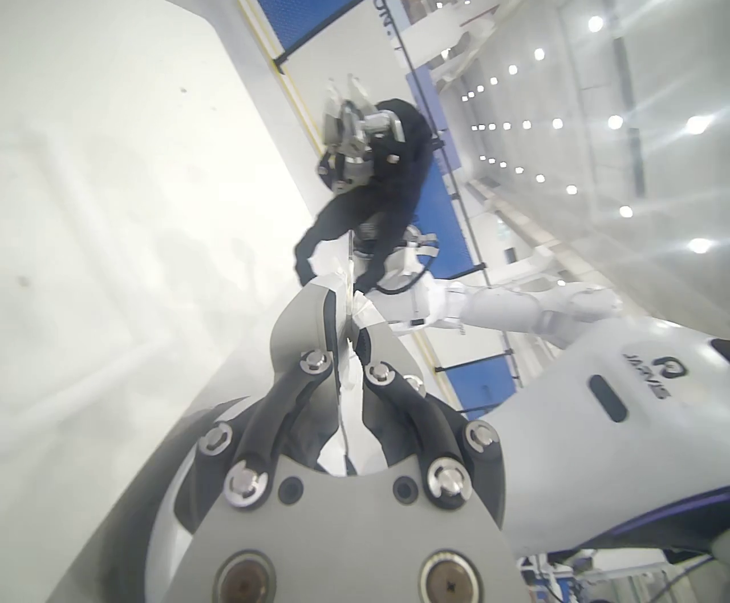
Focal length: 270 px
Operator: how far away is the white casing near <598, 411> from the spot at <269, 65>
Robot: 3.36 m.
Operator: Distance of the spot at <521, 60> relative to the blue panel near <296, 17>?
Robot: 4.58 m.
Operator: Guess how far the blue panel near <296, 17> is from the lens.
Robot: 2.23 m.
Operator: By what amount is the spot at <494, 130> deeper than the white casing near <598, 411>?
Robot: 5.49 m.
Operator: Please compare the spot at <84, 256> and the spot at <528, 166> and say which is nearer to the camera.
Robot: The spot at <84, 256>.
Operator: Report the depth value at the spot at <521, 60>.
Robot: 4.55 m.
